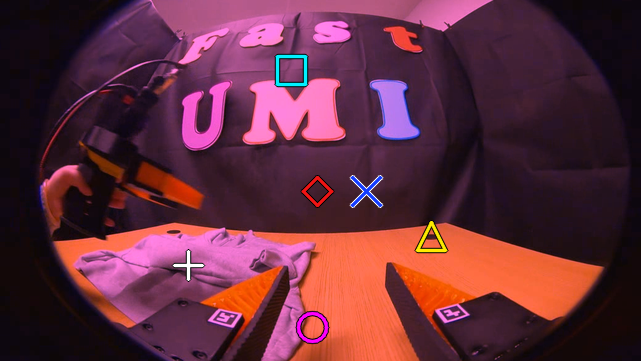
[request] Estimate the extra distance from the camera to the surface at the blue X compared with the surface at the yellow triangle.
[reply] About 17.4 centimetres
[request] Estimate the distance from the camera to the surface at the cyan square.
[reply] About 70.9 centimetres
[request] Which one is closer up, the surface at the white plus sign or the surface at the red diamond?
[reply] The surface at the white plus sign
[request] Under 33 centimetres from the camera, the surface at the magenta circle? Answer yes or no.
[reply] Yes
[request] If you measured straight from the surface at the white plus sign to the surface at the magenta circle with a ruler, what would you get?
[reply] About 26.1 centimetres
